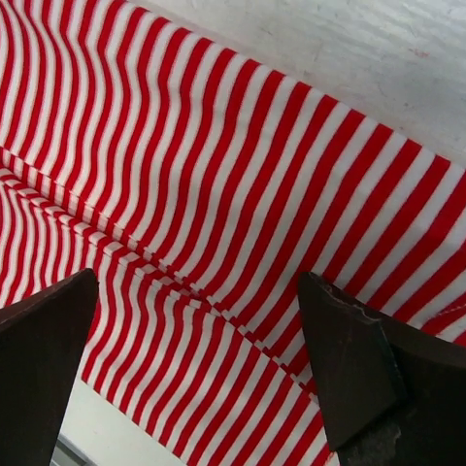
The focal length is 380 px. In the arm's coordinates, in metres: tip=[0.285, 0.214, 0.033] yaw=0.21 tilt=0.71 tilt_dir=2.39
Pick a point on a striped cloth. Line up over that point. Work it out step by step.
Striped cloth: at (80, 135)
Where the gripper would land: (217, 264)
Gap right in the picture ≈ -0.072 m
Gap up in the picture ≈ 0.052 m
Picture right, in the arm's axes = (cos(yaw), sin(yaw)) = (cos(0.21), sin(0.21)) = (0.978, 0.208)
Picture up, in the arm's axes = (-sin(yaw), cos(yaw)) = (-0.208, 0.978)
Move = gap right × picture right + gap up × picture up = -0.072 × (0.978, 0.208) + 0.052 × (-0.208, 0.978) = (-0.081, 0.036) m
Target = tip + move = (0.285, 0.214) + (-0.081, 0.036) = (0.204, 0.250) m
Distance to move = √((-0.081)² + 0.036²) = 0.089 m
Lined up before moving (within 0.02 m)? 0.089 ≥ 0.02, so no
